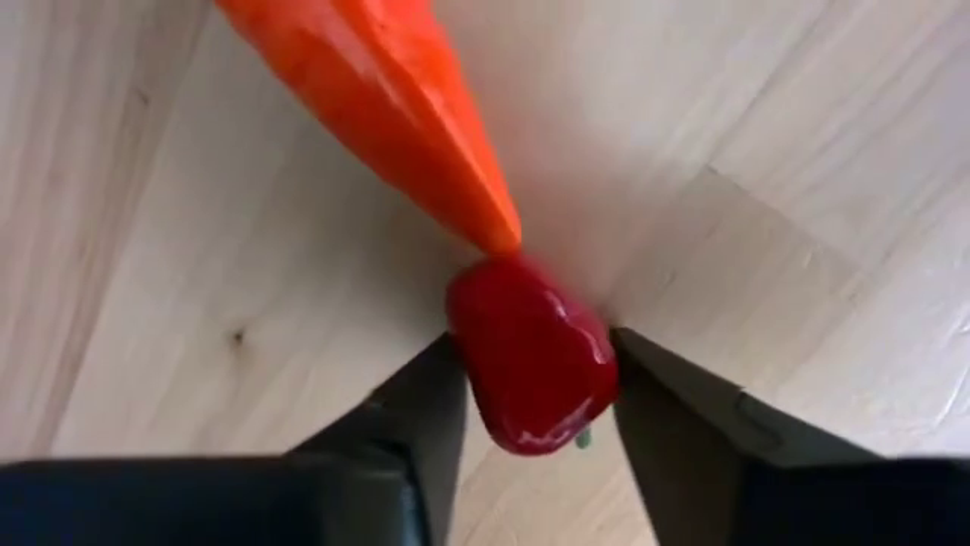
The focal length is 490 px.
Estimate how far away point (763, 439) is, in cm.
6.1
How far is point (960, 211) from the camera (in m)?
0.099
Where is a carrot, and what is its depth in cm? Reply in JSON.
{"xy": [358, 53], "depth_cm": 6.6}
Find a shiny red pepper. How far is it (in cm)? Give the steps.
Position in the image: (534, 338)
Edge pixels: (504, 257), (568, 442)
Size in the image = √((568 - 504)² + (442 - 257)²) = 196 px
Actual size ≈ 3.4 cm
Distance = focal length × actual size / size in the image = 490 × 3.4 / 196 = 8.5 cm
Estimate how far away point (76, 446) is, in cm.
12.7
